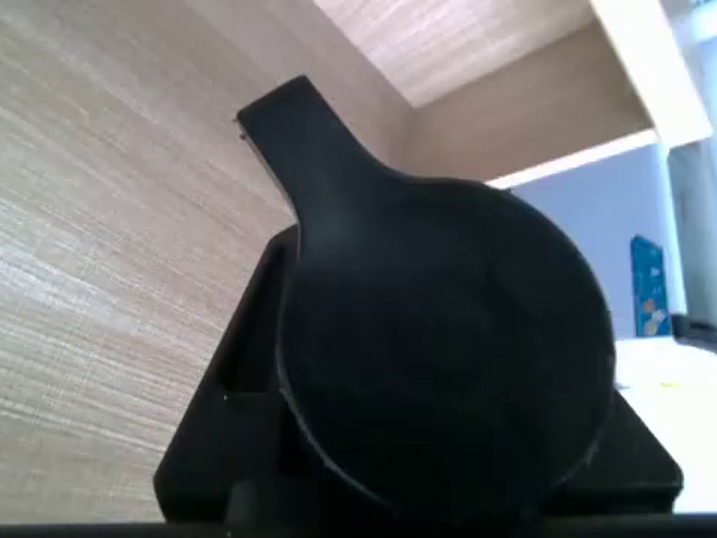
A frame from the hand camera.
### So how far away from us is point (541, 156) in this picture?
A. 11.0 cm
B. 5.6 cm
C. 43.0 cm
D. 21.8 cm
C.

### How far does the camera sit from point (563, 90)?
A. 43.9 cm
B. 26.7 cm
A.

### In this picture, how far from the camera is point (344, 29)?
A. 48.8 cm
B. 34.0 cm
A.

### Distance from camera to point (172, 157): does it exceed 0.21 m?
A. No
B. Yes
B.

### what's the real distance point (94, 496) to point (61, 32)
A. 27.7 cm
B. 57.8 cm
A.

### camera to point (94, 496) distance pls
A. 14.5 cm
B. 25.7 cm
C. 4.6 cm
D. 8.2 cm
B.

